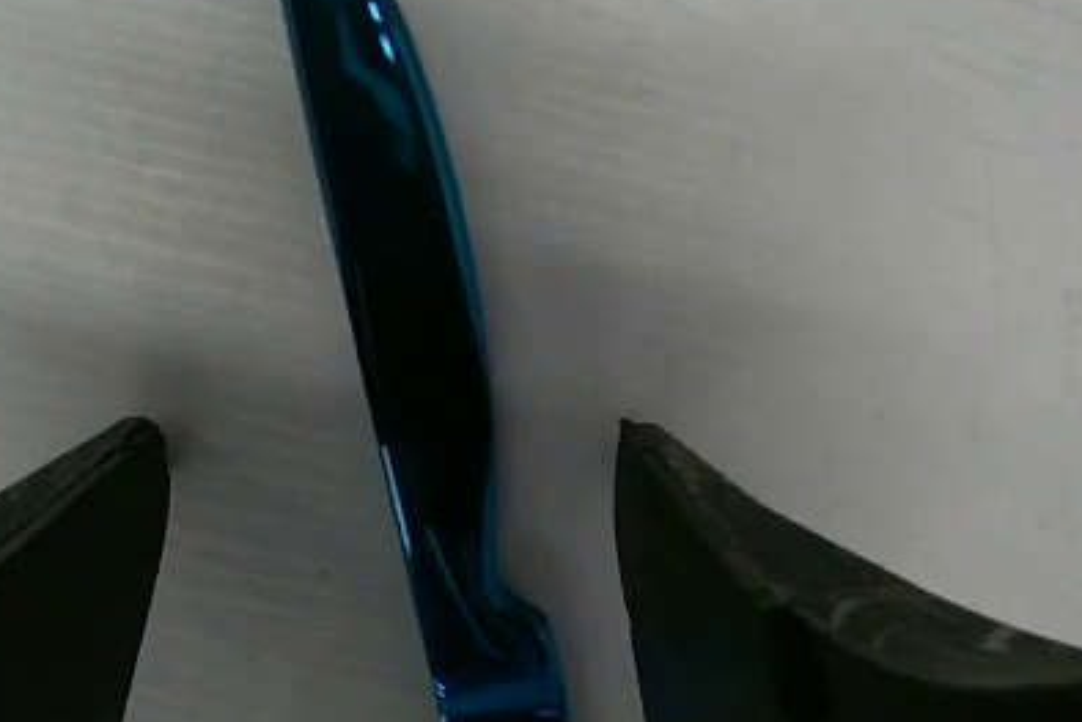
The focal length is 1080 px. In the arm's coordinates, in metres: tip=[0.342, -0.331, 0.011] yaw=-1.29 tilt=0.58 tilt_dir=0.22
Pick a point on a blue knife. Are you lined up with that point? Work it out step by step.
Blue knife: at (385, 179)
Spot straight below the gripper: (385, 441)
Offset right in the picture ≈ 0.000 m
Offset up in the picture ≈ 0.037 m
Picture right, in the arm's axes = (cos(yaw), sin(yaw)) = (cos(-1.29), sin(-1.29)) = (0.277, -0.961)
Picture up, in the arm's axes = (-sin(yaw), cos(yaw)) = (0.961, 0.277)
Move = offset right × picture right + offset up × picture up = 0.000 × (0.277, -0.961) + 0.037 × (0.961, 0.277) = (0.036, 0.010) m
Target = tip + move = (0.342, -0.331) + (0.036, 0.010) = (0.378, -0.321) m
Length of the move = √(0.036² + 0.010²) = 0.037 m
Lined up (within 0.02 m)? 0.037 ≥ 0.02, so no
